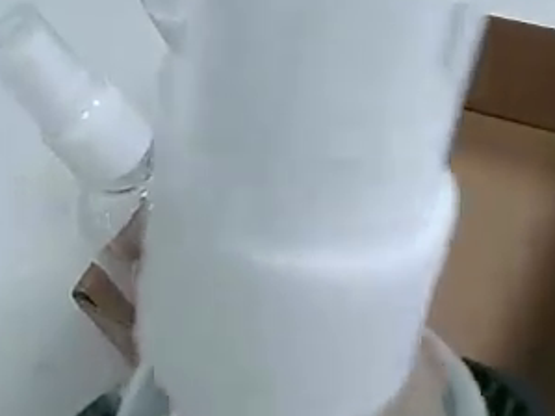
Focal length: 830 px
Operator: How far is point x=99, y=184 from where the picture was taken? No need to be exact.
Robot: 35 centimeters.
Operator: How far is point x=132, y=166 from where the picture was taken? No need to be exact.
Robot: 35 centimeters.
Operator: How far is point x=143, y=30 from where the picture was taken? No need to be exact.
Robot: 40 centimeters.
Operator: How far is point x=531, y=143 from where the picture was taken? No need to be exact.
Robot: 32 centimeters.
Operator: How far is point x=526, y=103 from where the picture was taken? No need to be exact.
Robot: 32 centimeters.
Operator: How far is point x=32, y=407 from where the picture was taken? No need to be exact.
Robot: 30 centimeters.
